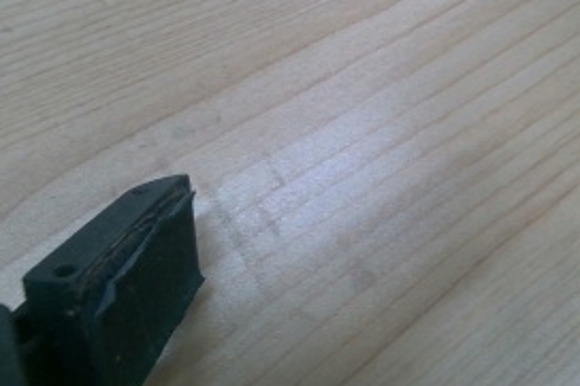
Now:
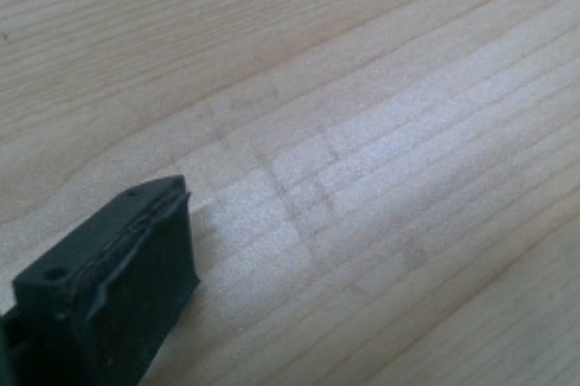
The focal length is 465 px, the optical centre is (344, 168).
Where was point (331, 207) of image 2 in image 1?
[277, 233]
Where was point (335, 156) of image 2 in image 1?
[280, 182]
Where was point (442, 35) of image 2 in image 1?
[386, 54]
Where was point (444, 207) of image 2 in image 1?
[391, 228]
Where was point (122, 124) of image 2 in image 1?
[60, 158]
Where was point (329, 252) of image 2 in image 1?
[276, 279]
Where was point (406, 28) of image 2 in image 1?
[350, 49]
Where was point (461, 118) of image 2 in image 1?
[407, 137]
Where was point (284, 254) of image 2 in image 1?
[230, 284]
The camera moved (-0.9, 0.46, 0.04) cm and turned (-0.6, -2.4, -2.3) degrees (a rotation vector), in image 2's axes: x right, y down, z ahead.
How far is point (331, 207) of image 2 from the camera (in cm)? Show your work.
Match in image 1: (277, 233)
Lens distortion: small
Without the rotation = (277, 233) rotated by (0.6, 2.4, 2.3) degrees = (294, 225)
Parallax in x = 294 - 331 = -37 px
Pixels from centre = 294 - 344 = -50 px
Depth = (focal length * move right - pixels from centre * move ahead) / parallax = (465 * (-0.9) - (-50) * 0.04) / (-37) = (-418.5 - (-2)) / (-37) = -416.5 / (-37) = 11.3 cm
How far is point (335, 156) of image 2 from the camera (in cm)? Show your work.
Match in image 1: (280, 182)
Lens distortion: small
Without the rotation = (280, 182) rotated by (0.6, 2.4, 2.3) degrees = (299, 175)
Parallax in x = 299 - 335 = -36 px
Pixels from centre = 299 - 344 = -45 px
Depth = (focal length * move right - pixels from centre * move ahead) / parallax = (465 * (-0.9) - (-45) * 0.04) / (-36) = (-418.5 - (-1.8)) / (-36) = -416.7 / (-36) = 11.6 cm
